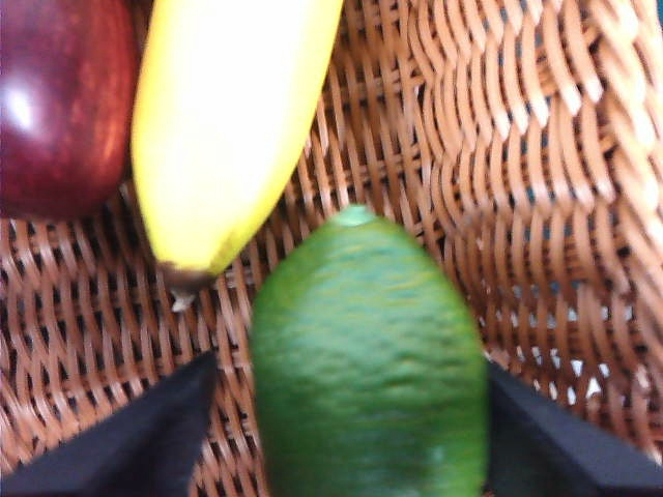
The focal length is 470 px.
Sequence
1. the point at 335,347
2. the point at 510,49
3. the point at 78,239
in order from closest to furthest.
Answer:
the point at 335,347 → the point at 510,49 → the point at 78,239

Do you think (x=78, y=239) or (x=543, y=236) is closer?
(x=543, y=236)

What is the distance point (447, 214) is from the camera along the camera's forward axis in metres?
0.14

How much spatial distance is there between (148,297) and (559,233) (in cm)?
11.3

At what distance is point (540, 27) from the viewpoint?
0.10 metres

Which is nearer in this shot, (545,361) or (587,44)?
(587,44)

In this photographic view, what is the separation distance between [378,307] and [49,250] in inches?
4.05

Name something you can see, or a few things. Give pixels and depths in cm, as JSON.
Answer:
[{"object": "banana", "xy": [223, 124], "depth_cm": 9.8}, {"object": "avocado", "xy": [368, 361], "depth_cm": 8.9}, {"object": "red apple", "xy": [57, 105], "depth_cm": 9.0}]

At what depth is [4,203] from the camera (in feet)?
0.33

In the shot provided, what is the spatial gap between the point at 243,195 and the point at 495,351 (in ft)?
0.27

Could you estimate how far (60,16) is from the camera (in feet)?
0.29

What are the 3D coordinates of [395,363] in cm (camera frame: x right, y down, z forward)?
(1.1, 2.2, 9.0)

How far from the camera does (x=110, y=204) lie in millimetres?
138

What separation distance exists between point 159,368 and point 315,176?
0.07m

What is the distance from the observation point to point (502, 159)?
0.390 feet

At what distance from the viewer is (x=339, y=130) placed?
0.14 m

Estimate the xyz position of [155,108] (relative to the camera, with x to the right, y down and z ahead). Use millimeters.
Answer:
(-39, -30, 100)

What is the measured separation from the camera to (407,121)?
142 mm
